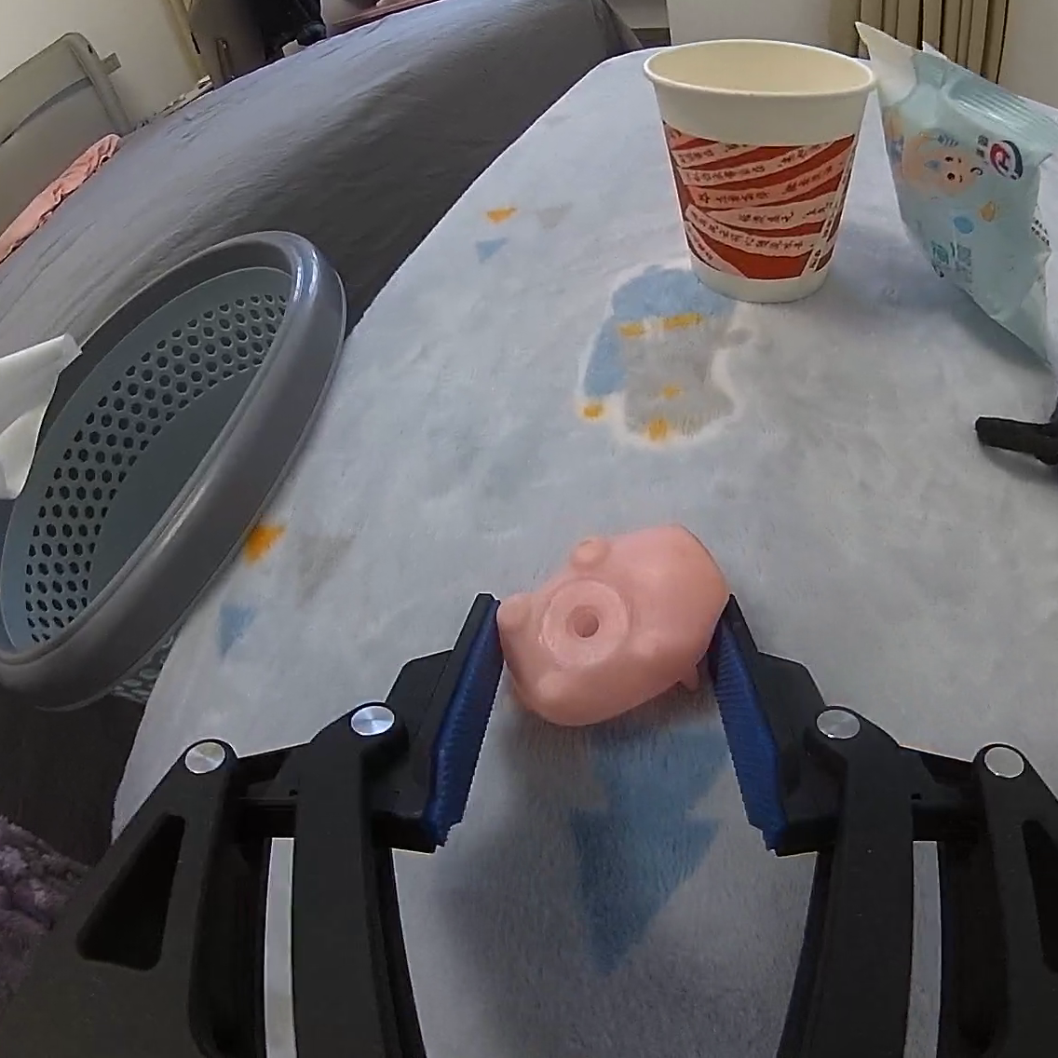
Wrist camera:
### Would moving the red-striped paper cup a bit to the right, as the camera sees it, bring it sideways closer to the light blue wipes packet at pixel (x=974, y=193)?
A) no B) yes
B) yes

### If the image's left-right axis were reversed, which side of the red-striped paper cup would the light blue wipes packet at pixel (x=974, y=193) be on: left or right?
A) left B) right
A) left

